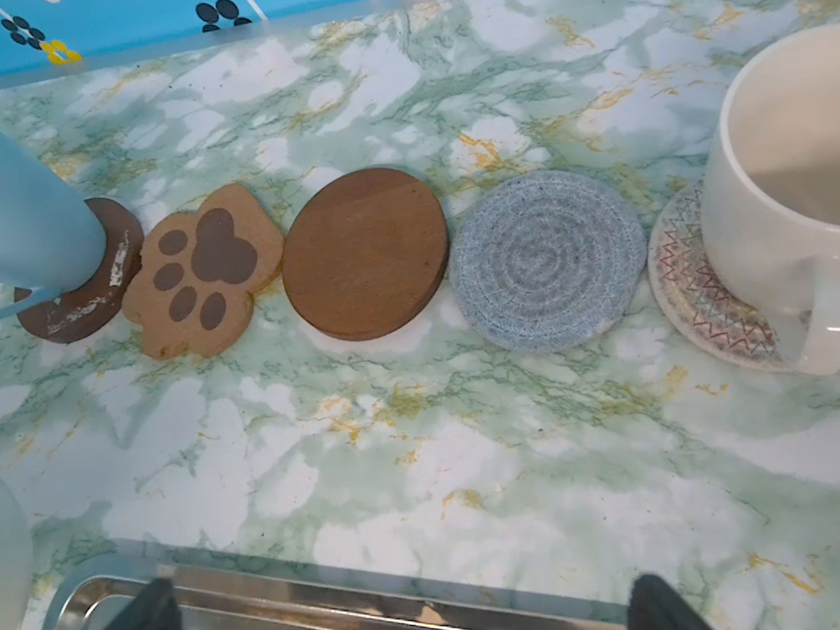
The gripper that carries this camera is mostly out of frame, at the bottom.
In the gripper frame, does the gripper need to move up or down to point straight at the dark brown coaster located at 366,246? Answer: down
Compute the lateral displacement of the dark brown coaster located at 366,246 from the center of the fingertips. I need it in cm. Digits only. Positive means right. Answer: -1.6
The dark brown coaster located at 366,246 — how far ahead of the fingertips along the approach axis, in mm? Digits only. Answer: 267
